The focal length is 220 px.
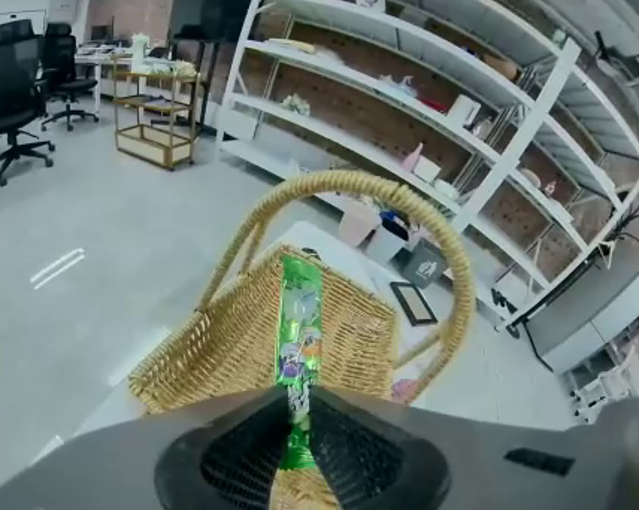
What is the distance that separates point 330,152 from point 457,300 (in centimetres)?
223.8

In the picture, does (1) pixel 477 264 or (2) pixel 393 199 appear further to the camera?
(1) pixel 477 264

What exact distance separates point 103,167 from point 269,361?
1998 millimetres

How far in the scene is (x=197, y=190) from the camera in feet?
4.653

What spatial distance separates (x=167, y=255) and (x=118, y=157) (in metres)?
1.267

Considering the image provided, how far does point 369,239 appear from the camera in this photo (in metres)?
1.697

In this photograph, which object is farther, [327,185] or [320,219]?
[320,219]

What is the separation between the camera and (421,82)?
1.587 m

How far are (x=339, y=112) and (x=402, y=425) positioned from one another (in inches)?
91.40

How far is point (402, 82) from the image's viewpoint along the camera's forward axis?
4.824ft

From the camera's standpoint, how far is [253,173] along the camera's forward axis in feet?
6.328

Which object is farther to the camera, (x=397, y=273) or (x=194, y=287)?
(x=397, y=273)

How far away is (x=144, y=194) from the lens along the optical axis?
116.9cm

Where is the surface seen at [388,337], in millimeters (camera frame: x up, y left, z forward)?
(-80, -69, 210)

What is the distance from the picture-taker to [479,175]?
1.749 metres

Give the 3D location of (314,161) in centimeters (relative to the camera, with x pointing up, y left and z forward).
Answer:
(93.1, 4.1, 218.1)

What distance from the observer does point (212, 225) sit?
4.007ft
